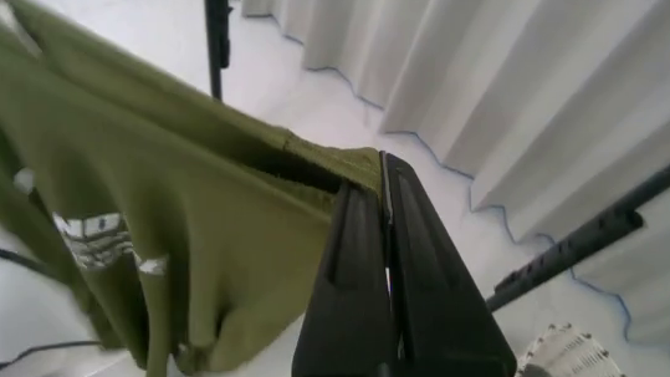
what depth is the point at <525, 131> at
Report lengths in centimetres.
112.4 cm
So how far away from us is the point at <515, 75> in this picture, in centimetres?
108.0 cm
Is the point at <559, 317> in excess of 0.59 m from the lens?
Yep
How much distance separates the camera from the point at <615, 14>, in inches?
33.3 in
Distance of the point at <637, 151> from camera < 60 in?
Yep
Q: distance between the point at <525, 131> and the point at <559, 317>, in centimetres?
56.6 cm
